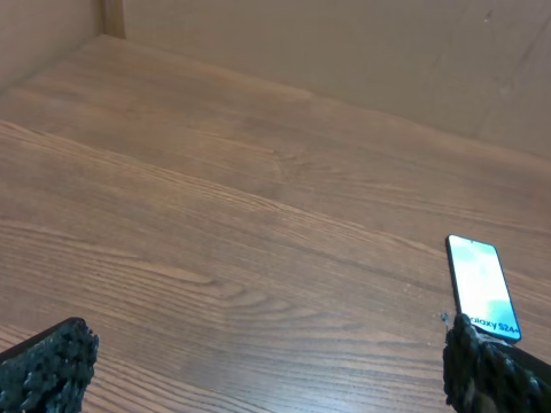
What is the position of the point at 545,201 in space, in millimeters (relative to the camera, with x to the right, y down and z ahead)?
(508, -10, 695)

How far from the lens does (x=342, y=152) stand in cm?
69.0

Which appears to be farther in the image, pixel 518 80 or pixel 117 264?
pixel 518 80

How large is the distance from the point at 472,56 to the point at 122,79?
27.02 inches

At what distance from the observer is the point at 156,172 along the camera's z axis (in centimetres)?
56.4

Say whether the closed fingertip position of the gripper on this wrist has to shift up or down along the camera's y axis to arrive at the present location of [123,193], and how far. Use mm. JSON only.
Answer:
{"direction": "up", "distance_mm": 52}

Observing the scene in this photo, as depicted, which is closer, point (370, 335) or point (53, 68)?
point (370, 335)

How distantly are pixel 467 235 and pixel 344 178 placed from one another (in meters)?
0.214

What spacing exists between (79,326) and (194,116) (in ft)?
2.079

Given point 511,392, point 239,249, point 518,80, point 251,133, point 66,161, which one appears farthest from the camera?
point 518,80

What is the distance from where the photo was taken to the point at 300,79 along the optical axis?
0.826 m

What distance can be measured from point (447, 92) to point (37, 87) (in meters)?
0.795

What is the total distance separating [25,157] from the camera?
53.6 centimetres

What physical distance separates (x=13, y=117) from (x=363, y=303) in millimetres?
609

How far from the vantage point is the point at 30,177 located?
1.678ft

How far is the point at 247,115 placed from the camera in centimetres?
72.0

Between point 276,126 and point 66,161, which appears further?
point 276,126

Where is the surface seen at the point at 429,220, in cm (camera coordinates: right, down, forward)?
(24.7, 2.3, 59.6)

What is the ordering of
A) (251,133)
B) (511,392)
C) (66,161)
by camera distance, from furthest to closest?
(251,133), (66,161), (511,392)

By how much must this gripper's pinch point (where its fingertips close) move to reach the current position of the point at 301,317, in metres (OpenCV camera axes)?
(0.031, 0.096, 0.341)

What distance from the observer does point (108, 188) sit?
1.717 feet

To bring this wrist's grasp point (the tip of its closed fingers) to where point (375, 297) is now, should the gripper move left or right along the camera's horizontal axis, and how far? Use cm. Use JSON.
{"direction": "right", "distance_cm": 12.9}

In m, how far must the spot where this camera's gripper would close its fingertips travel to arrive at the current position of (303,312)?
0.358

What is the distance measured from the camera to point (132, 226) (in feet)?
1.588

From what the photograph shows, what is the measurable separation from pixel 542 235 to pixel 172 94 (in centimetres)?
70.8

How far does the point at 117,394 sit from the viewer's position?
1.135 ft

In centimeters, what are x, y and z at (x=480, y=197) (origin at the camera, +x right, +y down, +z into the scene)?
(36.8, -1.5, 66.7)
